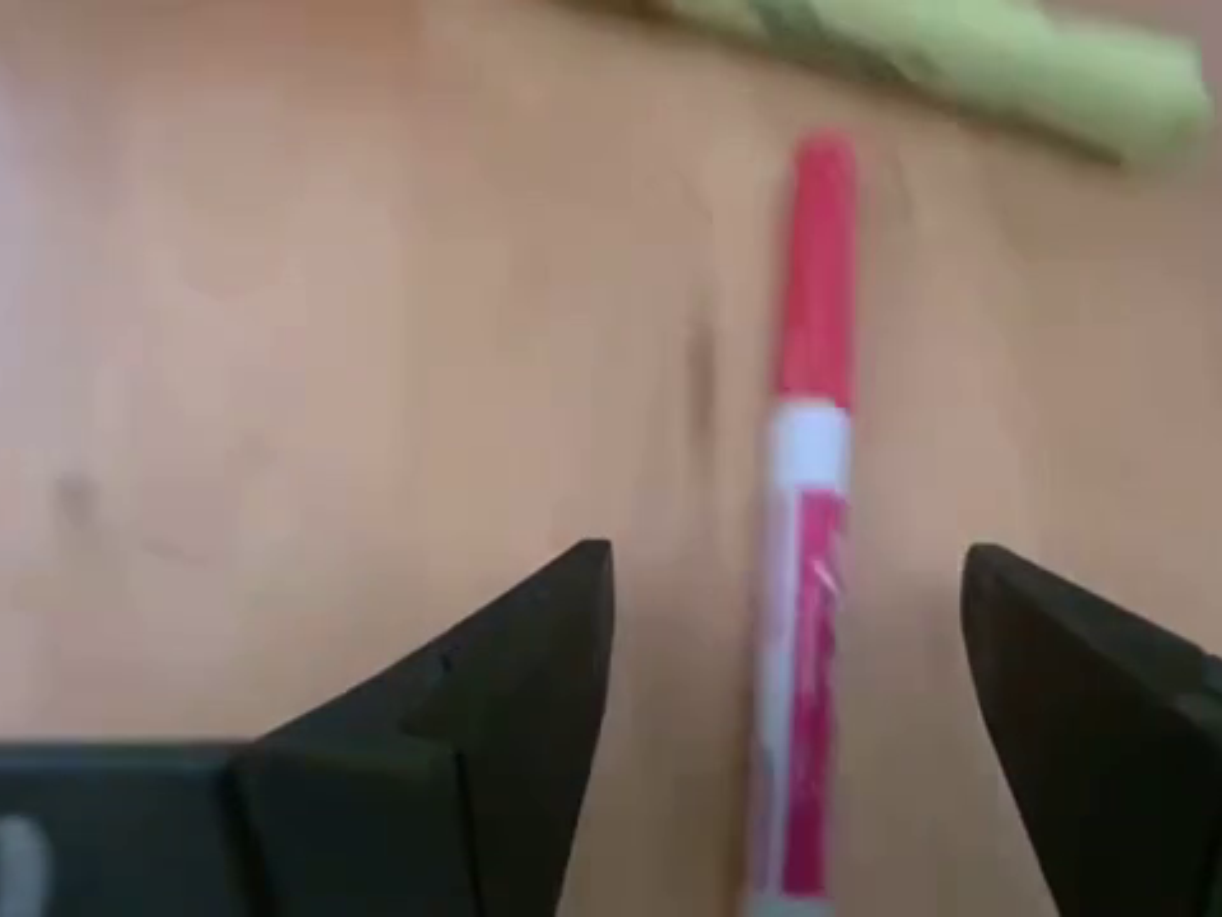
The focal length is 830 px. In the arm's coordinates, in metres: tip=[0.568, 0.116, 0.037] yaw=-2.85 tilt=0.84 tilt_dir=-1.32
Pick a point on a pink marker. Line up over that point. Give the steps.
Pink marker: at (803, 431)
Where the gripper would land: (786, 612)
Error right in the image ≈ 0.004 m
Error up in the image ≈ 0.026 m
Image right, in the arm's axes = (cos(yaw), sin(yaw)) = (cos(-2.85), sin(-2.85)) = (-0.958, -0.287)
Image up, in the arm's axes = (-sin(yaw), cos(yaw)) = (0.287, -0.958)
Move = error right · image right + error up · image up = 0.004 · (-0.958, -0.287) + 0.026 · (0.287, -0.958) = (0.004, -0.026) m
New position = tip + move = (0.568, 0.116) + (0.004, -0.026) = (0.572, 0.090) m
Distance to move = √(0.004² + (-0.026)²) = 0.026 m
Lined up before moving (within 0.02 m)? 0.026 ≥ 0.02, so no
